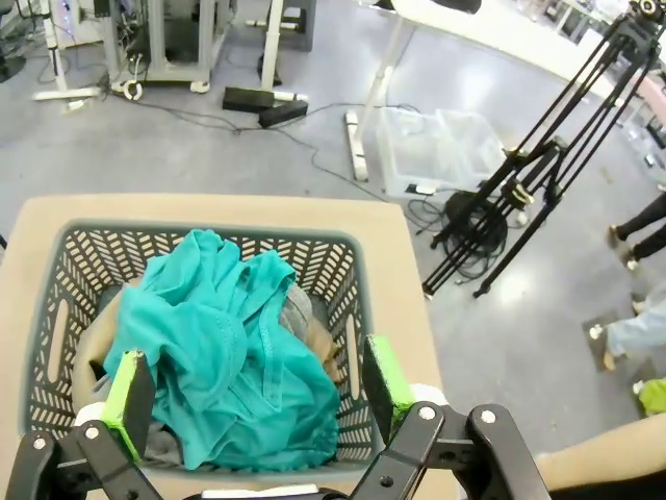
**Could you estimate how far the teal tee located at x=229, y=354 is from the camera? Give it in centimeters. Roughly is fine.**
20

**Could you estimate how far the surface at x=306, y=396 is from the camera? Give it in centimeters. Roughly is fine.**
29

**Could you estimate how far the surface at x=594, y=86 is from the camera? Give it in centimeters. Roughly is fine.**
121

**Could you estimate how far the surface at x=436, y=63 is from the camera? Give it in centimeters. Roughly is fine.**
272

**Could you estimate how far the surface at x=630, y=191 is from the camera? Give it in centimeters. Roughly is fine.**
247

